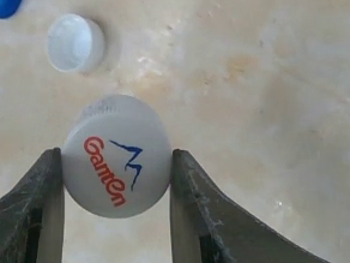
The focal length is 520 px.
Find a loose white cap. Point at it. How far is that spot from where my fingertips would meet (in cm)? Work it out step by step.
Where the fingertips would meet: at (120, 160), depth: about 14.9 cm
Loose white cap: at (77, 42), depth: about 28.2 cm
Ahead = object depth - fingertip depth = 28.2 - 14.9 = 13.3 cm
Right of the fingertips: about -2.7 cm
Down from the fingertips: about -4.6 cm
Straight-line distance = sqrt(ahead^2 + right^2 + down^2) = sqrt(13.3^2 + (-2.7)^2 + (-4.6)^2) = 14.3 cm
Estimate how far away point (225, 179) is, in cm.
24.3
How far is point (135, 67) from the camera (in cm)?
27.0
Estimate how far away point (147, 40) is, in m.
0.267
